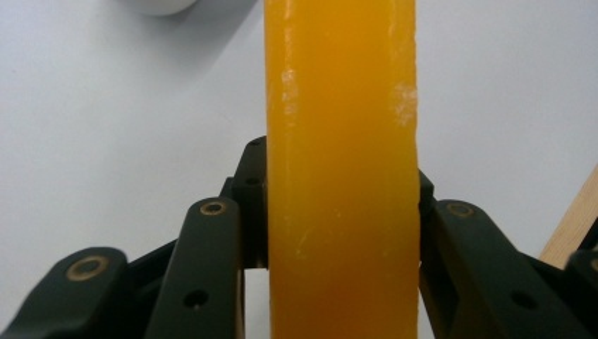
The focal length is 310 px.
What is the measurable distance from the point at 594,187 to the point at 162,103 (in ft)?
0.934

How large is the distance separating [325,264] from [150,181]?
0.162m

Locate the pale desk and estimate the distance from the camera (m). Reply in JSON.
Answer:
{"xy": [106, 127], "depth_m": 0.199}

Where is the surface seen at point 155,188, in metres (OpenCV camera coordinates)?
(-0.092, 0.012, 0.195)

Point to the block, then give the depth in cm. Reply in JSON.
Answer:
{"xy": [342, 170], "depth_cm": 7.0}

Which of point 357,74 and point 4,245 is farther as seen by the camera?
point 4,245

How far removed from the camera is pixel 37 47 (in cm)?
20.3

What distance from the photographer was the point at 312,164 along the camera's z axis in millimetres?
70

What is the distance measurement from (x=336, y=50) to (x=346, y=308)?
0.195 feet

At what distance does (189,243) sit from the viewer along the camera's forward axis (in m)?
0.065

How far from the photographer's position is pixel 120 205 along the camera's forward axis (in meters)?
0.194

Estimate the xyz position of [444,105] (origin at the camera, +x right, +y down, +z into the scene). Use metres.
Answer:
(0.097, -0.043, 0.203)

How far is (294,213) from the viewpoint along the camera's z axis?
70 millimetres

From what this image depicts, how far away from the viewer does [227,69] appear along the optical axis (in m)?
0.203

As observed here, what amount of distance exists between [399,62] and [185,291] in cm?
6.5

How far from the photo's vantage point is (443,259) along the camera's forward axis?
0.069 m

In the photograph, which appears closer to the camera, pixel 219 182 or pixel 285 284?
pixel 285 284

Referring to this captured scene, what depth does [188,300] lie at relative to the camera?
2.08 inches
